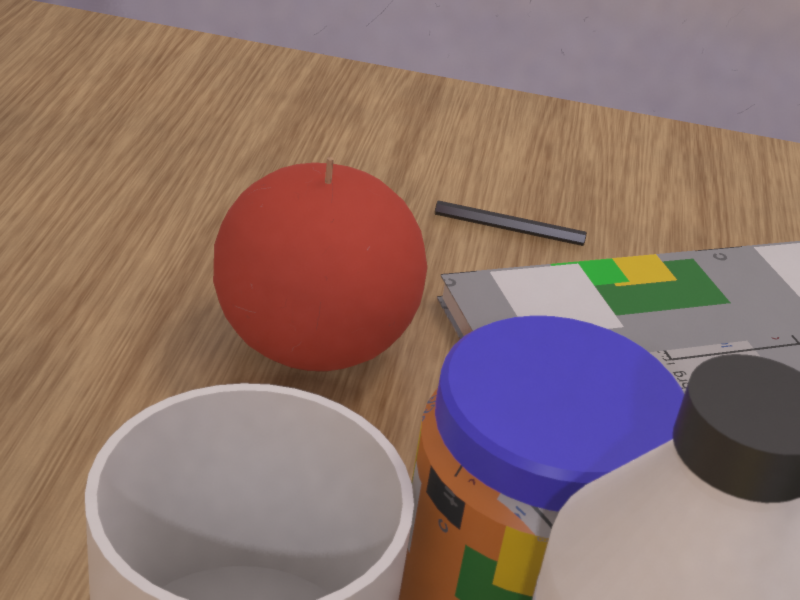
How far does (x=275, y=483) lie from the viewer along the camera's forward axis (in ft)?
1.258

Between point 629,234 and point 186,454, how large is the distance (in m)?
0.308

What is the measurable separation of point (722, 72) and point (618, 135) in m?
0.164

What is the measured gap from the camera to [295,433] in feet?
1.214

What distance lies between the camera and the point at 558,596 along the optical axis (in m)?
0.266

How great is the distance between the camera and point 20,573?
39.8 centimetres

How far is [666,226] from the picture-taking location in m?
0.618

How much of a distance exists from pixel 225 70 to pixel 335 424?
1.265ft

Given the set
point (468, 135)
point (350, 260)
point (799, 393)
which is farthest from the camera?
point (468, 135)

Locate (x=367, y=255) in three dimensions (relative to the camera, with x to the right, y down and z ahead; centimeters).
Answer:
(-1.2, -1.6, 45.1)

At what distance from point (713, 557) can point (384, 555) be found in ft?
0.319

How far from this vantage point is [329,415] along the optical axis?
14.20 inches

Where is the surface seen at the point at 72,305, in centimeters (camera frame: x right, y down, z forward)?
(-13.6, 0.2, 51.2)

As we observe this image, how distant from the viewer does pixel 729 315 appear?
1.763 feet

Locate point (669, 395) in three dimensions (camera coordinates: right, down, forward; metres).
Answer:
(0.074, 0.026, 0.342)

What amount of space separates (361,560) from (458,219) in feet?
0.836

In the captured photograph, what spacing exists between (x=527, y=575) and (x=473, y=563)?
1.5 centimetres

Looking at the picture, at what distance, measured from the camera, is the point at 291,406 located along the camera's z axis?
1.195ft

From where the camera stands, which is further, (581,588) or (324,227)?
(324,227)

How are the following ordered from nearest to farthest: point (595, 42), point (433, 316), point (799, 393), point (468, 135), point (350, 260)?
point (799, 393), point (350, 260), point (433, 316), point (468, 135), point (595, 42)

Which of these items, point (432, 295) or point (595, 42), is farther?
point (595, 42)

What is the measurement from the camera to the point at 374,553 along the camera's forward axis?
369 millimetres
